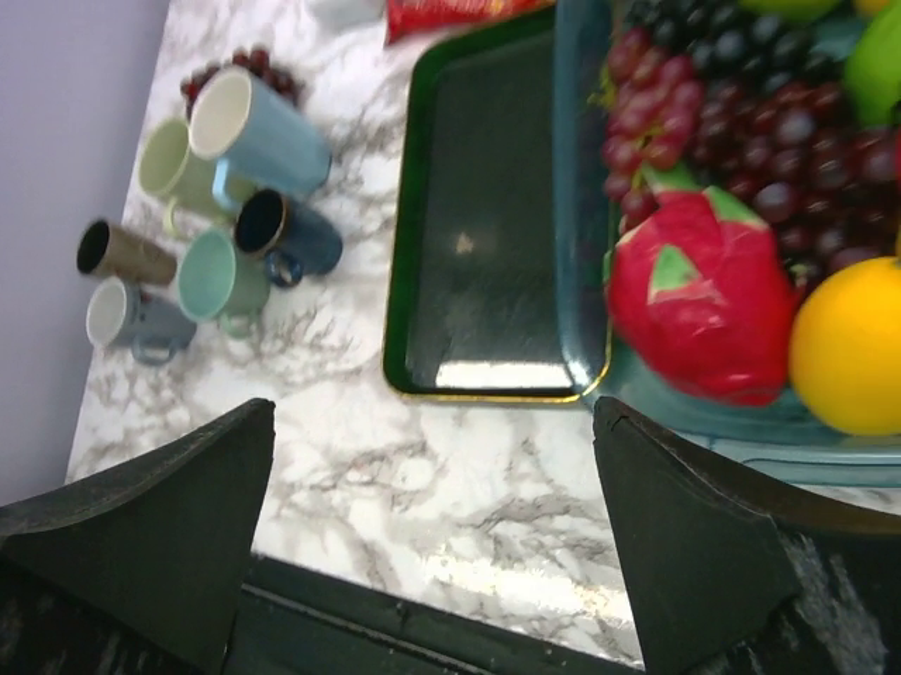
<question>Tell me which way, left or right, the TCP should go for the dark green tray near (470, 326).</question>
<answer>Right</answer>
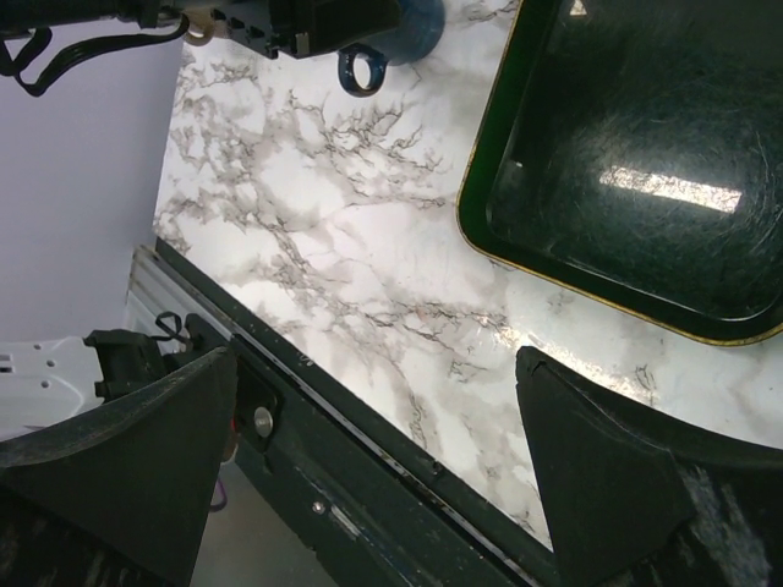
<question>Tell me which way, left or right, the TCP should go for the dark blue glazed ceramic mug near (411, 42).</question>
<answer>Right</answer>
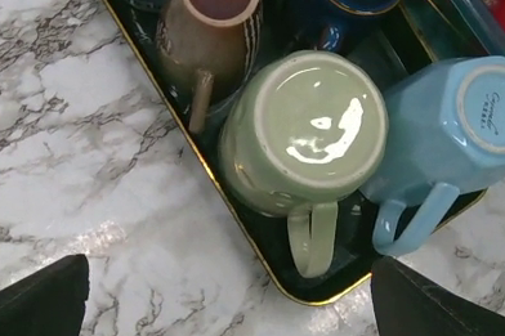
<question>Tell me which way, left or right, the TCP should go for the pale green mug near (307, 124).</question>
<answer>Right</answer>
